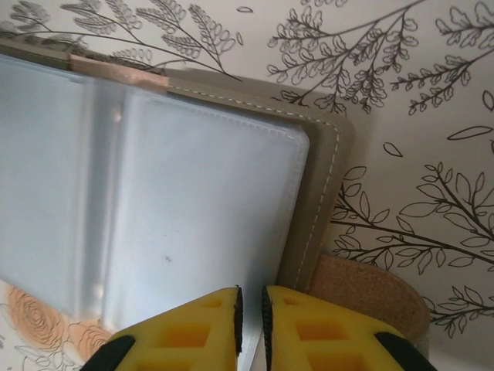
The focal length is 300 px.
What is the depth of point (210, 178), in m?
0.092
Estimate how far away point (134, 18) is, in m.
0.101
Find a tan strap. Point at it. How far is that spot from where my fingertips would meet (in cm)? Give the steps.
Where the fingertips would meet: at (253, 300), depth ≈ 9.3 cm
Tan strap: at (363, 290), depth ≈ 8.9 cm
Ahead = object depth − fingertip depth = 8.9 − 9.3 = -0.4 cm
Right of the fingertips ≈ 3.3 cm
Down from the fingertips ≈ -0.4 cm
Distance = √(ahead² + right² + down²) = √((-0.4)² + 3.3² + (-0.4)²) = 3.3 cm
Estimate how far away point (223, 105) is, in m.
0.092
